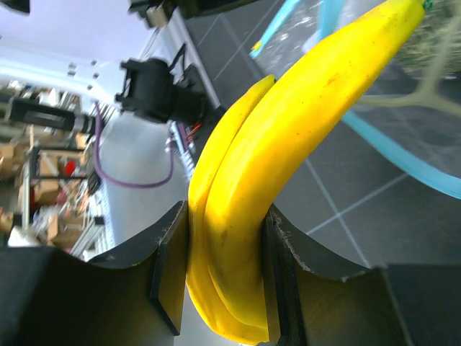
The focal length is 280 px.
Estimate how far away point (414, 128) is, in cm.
27.0
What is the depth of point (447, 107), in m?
0.253
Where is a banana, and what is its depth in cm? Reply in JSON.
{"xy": [305, 104], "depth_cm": 9.9}
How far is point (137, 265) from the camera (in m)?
0.061
